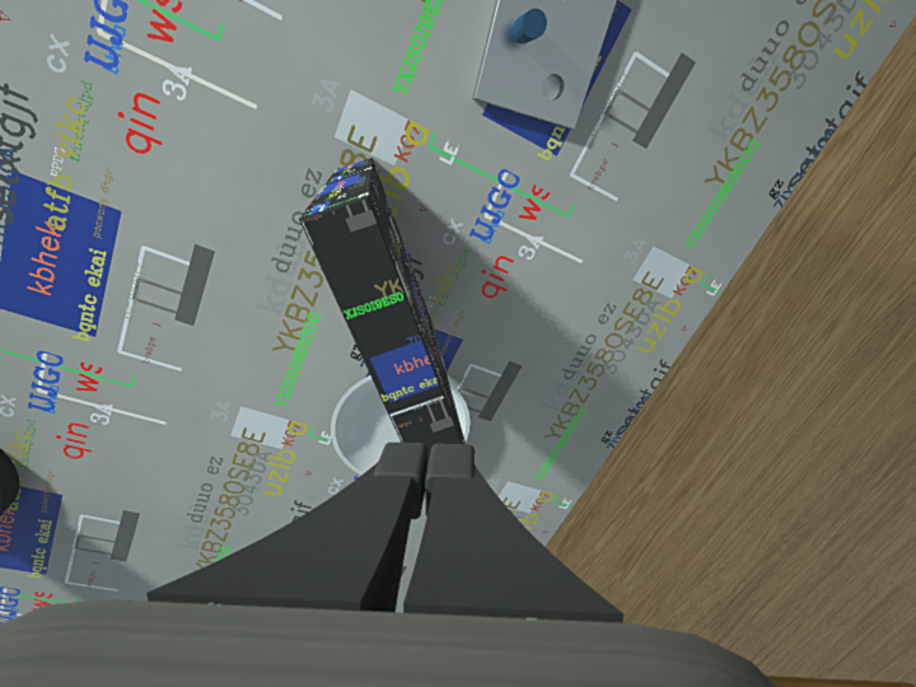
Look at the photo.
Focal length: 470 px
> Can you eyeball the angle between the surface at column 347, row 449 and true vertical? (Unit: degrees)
42°.
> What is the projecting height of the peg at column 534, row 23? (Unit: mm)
21 mm.
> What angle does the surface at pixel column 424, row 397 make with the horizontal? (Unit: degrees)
0°.
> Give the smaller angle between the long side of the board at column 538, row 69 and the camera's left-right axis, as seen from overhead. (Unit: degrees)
75°.
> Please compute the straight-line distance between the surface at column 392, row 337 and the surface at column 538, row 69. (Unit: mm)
199 mm.
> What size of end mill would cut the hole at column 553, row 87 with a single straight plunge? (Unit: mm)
14 mm.
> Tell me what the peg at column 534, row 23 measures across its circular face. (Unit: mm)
13 mm.
